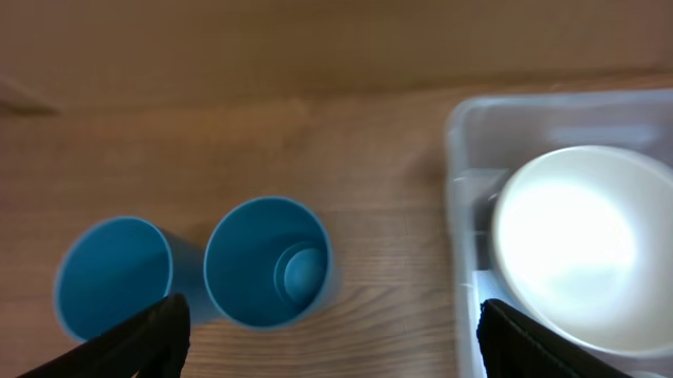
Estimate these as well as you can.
How far is the point at (216, 138) from me, looking through this camera? In centimetres, please. Round it. Just the number.
Answer: 48
How far off is the point at (446, 271) from whoever took this picture? In centimetres, please. Round it. Just the number.
Answer: 38
Estimate how far from the lens the point at (273, 127) is. In centimetres, please. Round it. Just the number.
Answer: 47
What depth does the camera see the point at (431, 55) at? In centimetres, please. Round it. Just the number.
Answer: 39
Work out how far the point at (89, 74) is from the camera's viewpoint. In centimetres, please. Round it. Just the number.
Answer: 42
I'm wondering how far the point at (390, 96) is from the point at (273, 127). In centimetres, please. Round it. Just the number.
Answer: 16
